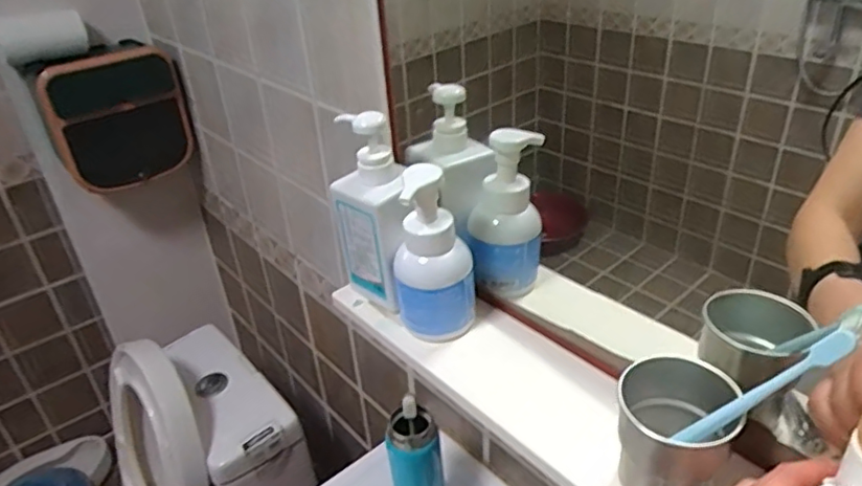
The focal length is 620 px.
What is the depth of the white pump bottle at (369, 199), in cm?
58.9
